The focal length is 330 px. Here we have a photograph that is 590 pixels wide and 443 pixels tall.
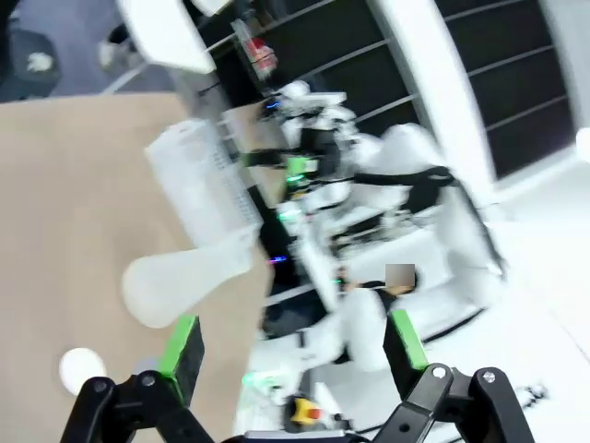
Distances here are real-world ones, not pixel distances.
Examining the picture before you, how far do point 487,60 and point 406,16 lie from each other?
1320 mm

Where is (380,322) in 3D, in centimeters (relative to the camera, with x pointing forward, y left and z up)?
(82.4, -22.6, -24.6)

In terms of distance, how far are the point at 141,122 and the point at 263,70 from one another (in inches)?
145.12

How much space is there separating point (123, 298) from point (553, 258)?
4001mm

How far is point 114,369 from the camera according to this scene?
32.4 centimetres

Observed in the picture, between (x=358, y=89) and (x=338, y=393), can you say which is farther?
(x=358, y=89)

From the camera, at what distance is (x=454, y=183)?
595 millimetres

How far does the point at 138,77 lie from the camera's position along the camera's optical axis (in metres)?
2.391

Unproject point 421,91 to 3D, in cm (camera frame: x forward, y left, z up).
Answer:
(378.8, -163.2, 172.5)

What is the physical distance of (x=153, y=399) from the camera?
0.087 metres

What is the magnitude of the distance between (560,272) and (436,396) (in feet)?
12.608

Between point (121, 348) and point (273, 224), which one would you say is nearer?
point (121, 348)

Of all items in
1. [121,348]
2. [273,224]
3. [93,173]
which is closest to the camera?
[121,348]

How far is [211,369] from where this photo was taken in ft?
1.674

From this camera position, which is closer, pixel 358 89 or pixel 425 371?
pixel 425 371

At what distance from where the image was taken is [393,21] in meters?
3.404

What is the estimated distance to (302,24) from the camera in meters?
3.629

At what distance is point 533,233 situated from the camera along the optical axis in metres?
3.398

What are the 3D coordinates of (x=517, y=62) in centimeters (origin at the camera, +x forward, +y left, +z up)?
(358.0, -321.2, 236.6)

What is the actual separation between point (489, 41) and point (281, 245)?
13.324ft

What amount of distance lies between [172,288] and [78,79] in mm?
1996

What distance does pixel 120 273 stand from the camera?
407 mm

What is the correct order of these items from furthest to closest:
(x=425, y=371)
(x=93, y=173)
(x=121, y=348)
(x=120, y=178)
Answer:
(x=120, y=178) → (x=93, y=173) → (x=121, y=348) → (x=425, y=371)
